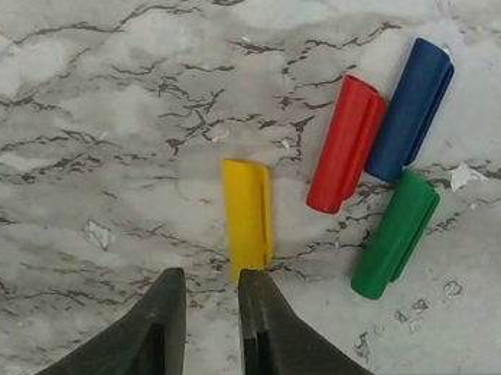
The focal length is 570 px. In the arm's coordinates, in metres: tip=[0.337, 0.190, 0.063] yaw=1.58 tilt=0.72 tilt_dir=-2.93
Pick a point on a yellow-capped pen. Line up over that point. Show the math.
Yellow-capped pen: pixel (247, 198)
Spot straight below the gripper: (237, 243)
Gap right in the image ≈ 0.004 m
Gap up in the image ≈ 0.015 m
Image right, in the arm's axes = (cos(yaw), sin(yaw)) = (cos(1.58), sin(1.58)) = (-0.009, 1.000)
Image up, in the arm's axes = (-sin(yaw), cos(yaw)) = (-1.000, -0.009)
Move = gap right · image right + gap up · image up = 0.004 · (-0.009, 1.000) + 0.015 · (-1.000, -0.009) = (-0.015, 0.004) m
Goal = tip + move = (0.337, 0.190) + (-0.015, 0.004) = (0.322, 0.194) m
Distance to move = √((-0.015)² + 0.004²) = 0.016 m
Already lined up (within 0.02 m)? 0.016 < 0.02, so yes
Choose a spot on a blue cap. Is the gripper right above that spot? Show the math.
Blue cap: pixel (425, 82)
Spot straight below the gripper: (237, 243)
Gap right in the image ≈ 0.056 m
Gap up in the image ≈ 0.050 m
Image right, in the arm's axes = (cos(yaw), sin(yaw)) = (cos(1.58), sin(1.58)) = (-0.009, 1.000)
Image up, in the arm's axes = (-sin(yaw), cos(yaw)) = (-1.000, -0.009)
Move = gap right · image right + gap up · image up = 0.056 · (-0.009, 1.000) + 0.050 · (-1.000, -0.009) = (-0.051, 0.056) m
Goal = tip + move = (0.337, 0.190) + (-0.051, 0.056) = (0.286, 0.246) m
Distance to move = √((-0.051)² + 0.056²) = 0.076 m
Lined up (within 0.02 m)? 0.076 ≥ 0.02, so no
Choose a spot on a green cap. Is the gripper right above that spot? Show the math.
Green cap: pixel (415, 199)
Spot straight below the gripper: (237, 243)
Gap right in the image ≈ 0.055 m
Gap up in the image ≈ 0.016 m
Image right, in the arm's axes = (cos(yaw), sin(yaw)) = (cos(1.58), sin(1.58)) = (-0.009, 1.000)
Image up, in the arm's axes = (-sin(yaw), cos(yaw)) = (-1.000, -0.009)
Move = gap right · image right + gap up · image up = 0.055 · (-0.009, 1.000) + 0.016 · (-1.000, -0.009) = (-0.016, 0.055) m
Goal = tip + move = (0.337, 0.190) + (-0.016, 0.055) = (0.321, 0.245) m
Distance to move = √((-0.016)² + 0.055²) = 0.057 m
Lined up (within 0.02 m)? 0.057 ≥ 0.02, so no
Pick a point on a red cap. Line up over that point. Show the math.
Red cap: pixel (357, 116)
Spot straight below the gripper: (237, 243)
Gap right in the image ≈ 0.037 m
Gap up in the image ≈ 0.042 m
Image right, in the arm's axes = (cos(yaw), sin(yaw)) = (cos(1.58), sin(1.58)) = (-0.009, 1.000)
Image up, in the arm's axes = (-sin(yaw), cos(yaw)) = (-1.000, -0.009)
Move = gap right · image right + gap up · image up = 0.037 · (-0.009, 1.000) + 0.042 · (-1.000, -0.009) = (-0.042, 0.037) m
Goal = tip + move = (0.337, 0.190) + (-0.042, 0.037) = (0.295, 0.227) m
Distance to move = √((-0.042)² + 0.037²) = 0.056 m
Already lined up (within 0.02 m)? 0.056 ≥ 0.02, so no
